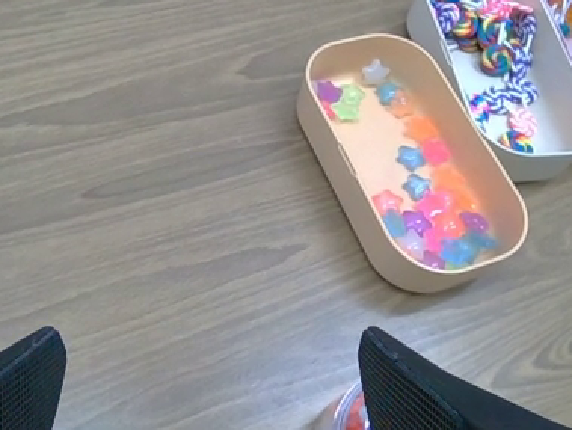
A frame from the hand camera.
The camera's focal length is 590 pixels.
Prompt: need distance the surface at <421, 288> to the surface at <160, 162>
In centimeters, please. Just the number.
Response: 19

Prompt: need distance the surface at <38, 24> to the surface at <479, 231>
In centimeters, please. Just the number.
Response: 36

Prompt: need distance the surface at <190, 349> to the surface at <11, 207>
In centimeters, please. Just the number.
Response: 15

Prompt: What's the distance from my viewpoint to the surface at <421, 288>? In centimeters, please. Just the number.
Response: 38

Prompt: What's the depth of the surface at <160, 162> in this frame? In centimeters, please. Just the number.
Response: 41

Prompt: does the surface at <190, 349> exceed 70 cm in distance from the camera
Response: No.

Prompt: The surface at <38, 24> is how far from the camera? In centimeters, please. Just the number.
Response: 45

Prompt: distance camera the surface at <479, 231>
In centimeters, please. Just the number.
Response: 42

